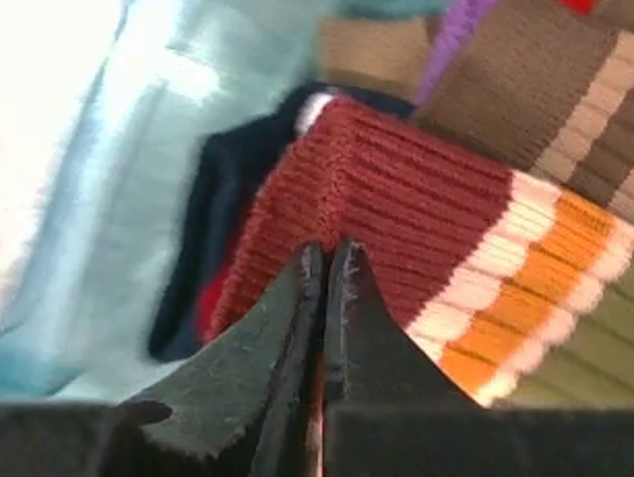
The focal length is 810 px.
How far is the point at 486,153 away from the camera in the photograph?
0.595 feet

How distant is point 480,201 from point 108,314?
0.104 meters

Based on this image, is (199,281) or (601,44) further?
(199,281)

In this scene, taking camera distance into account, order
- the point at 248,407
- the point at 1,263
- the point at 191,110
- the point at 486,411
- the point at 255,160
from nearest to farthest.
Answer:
the point at 486,411 < the point at 248,407 < the point at 255,160 < the point at 191,110 < the point at 1,263

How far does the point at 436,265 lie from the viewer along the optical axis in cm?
16.8

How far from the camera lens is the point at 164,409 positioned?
0.251 ft

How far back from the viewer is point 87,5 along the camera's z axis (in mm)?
227

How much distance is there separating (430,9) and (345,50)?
26 mm

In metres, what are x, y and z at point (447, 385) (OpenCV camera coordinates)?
(0.013, 0.015, 0.084)

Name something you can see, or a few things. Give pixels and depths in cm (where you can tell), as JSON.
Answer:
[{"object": "teal basket", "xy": [127, 147]}, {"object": "striped sock", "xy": [571, 294], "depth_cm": 17.6}]

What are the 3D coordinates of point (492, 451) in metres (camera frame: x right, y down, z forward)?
(0.007, 0.008, 0.033)

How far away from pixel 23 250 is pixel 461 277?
0.493 ft

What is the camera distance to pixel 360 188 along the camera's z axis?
156 millimetres

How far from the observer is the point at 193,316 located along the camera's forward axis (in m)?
0.203

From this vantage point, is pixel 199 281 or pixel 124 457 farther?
pixel 199 281

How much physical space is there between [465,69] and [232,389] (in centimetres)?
11.7

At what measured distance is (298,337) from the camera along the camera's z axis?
0.101 meters

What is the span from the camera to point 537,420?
0.034 metres
